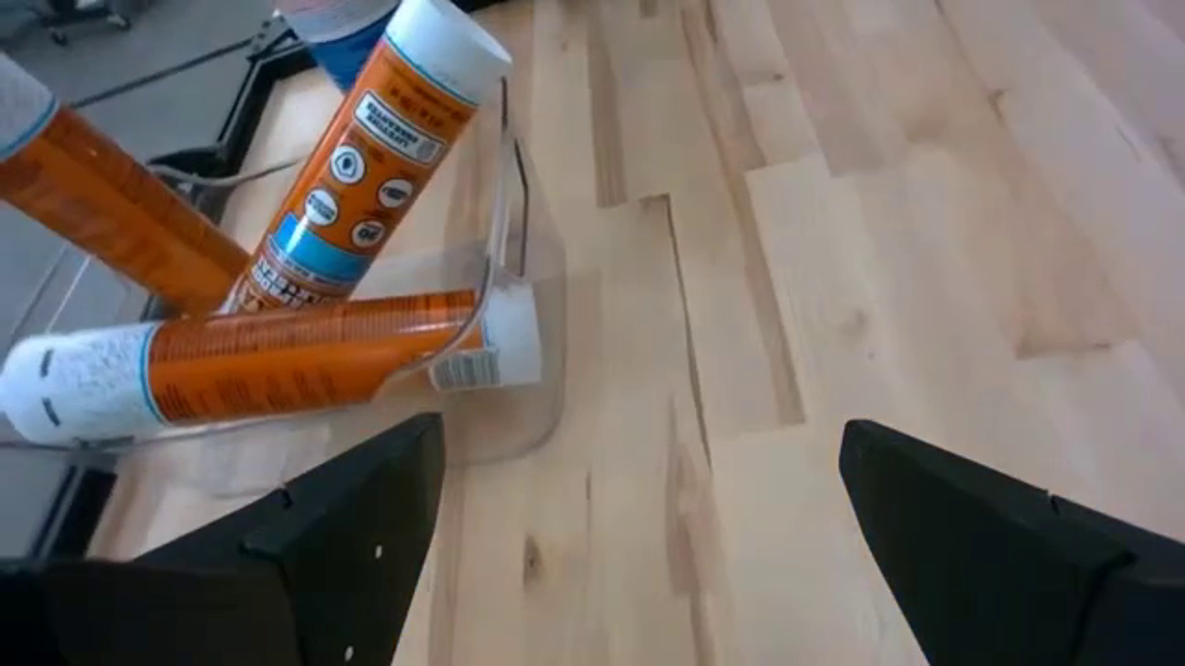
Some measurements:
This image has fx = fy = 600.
1. Judging by the image, how wide do you think the orange label at 282,361 is (cm)?
Around 4 cm across.
2. How far is the orange-and-white caulk tube at 437,63 from me, looking through this camera (cm)?
It's roughly 24 cm from the lens.
3. Please, the length of the orange label at 282,361 (cm)?
12 cm, roughly.
4. Estimate the camera's range to the orange label at 282,361. [cm]
Somewhere near 26 cm.
